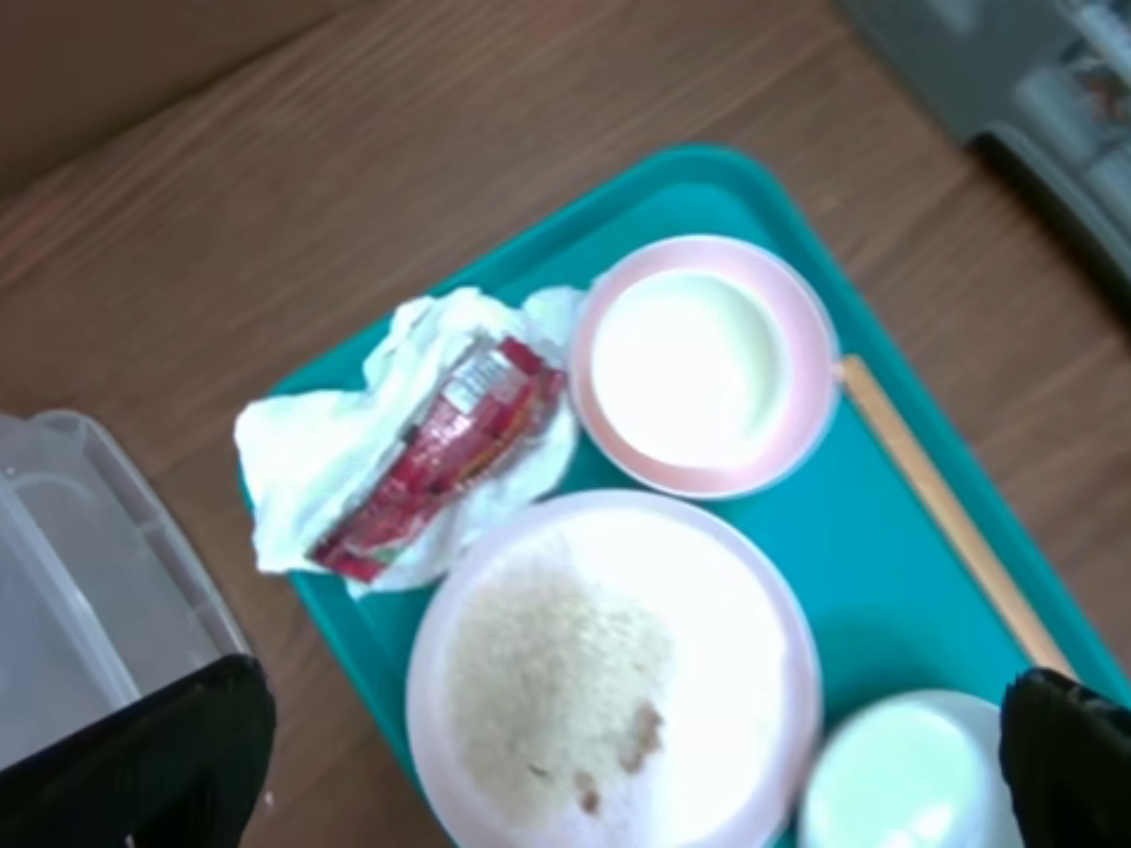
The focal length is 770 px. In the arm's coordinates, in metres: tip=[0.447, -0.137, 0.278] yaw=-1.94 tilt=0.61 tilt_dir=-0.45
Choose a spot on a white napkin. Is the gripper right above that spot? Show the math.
White napkin: pixel (316, 436)
Spot straight below the gripper: (606, 587)
Offset right in the picture ≈ -0.135 m
Offset up in the picture ≈ 0.068 m
Picture right, in the arm's axes = (cos(yaw), sin(yaw)) = (cos(-1.94), sin(-1.94)) = (-0.361, -0.933)
Picture up, in the arm's axes = (-sin(yaw), cos(yaw)) = (0.933, -0.361)
Move = offset right × picture right + offset up × picture up = -0.135 × (-0.361, -0.933) + 0.068 × (0.933, -0.361) = (0.112, 0.101) m
Target = tip + move = (0.447, -0.137) + (0.112, 0.101) = (0.559, -0.036) m
Distance to move = √(0.112² + 0.101²) = 0.151 m
Lined up (within 0.02 m)? 0.151 ≥ 0.02, so no
